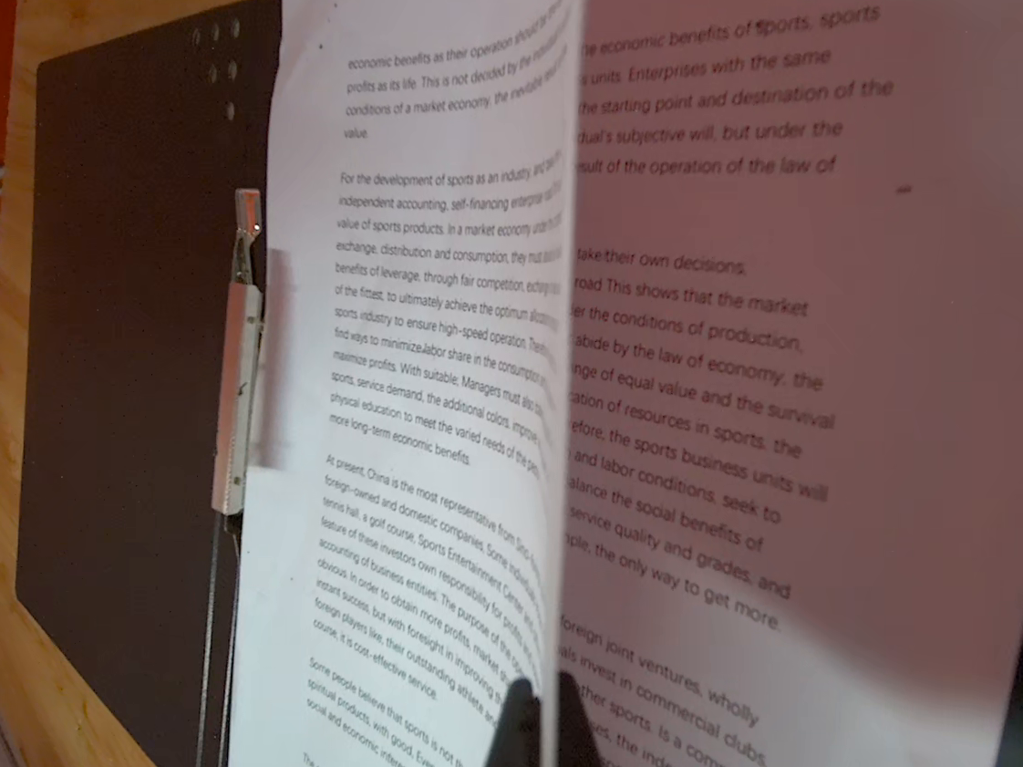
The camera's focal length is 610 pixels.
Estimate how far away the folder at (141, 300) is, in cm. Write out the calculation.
Actual span ≈ 31.1 cm
Opposite edges: (112, 714), (161, 26)
Apparent span = √((161 − 112)² + (714 − 26)²) = 690 px
Distance = focal length × actual span / apparent span = 610 × 31.1 / 690 = 27.5 cm
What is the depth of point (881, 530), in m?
0.113
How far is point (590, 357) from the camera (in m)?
0.148
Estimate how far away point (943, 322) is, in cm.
10.7
